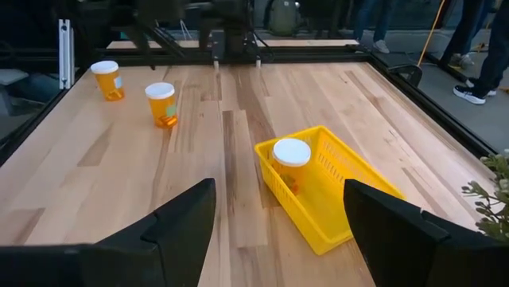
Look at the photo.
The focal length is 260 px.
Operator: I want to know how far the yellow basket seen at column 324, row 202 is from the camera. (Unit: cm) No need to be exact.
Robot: The depth of the yellow basket seen at column 324, row 202 is 34 centimetres.
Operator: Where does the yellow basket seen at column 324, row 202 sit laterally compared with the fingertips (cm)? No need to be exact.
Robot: With respect to the gripper tips, the lateral displacement of the yellow basket seen at column 324, row 202 is 7 centimetres right.
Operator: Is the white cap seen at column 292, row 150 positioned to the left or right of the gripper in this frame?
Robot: The side of the gripper that the white cap seen at column 292, row 150 is on is the right.
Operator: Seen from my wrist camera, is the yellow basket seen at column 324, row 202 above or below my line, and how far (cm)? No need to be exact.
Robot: Seen from the wrist camera, the yellow basket seen at column 324, row 202 sits off the gripper axis vertically, at 13 centimetres down.
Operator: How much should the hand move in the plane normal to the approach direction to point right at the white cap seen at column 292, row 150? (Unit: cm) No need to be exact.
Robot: The in-plane displacement from the gripper axis to the white cap seen at column 292, row 150 amounts to 3 centimetres right and 6 centimetres down.
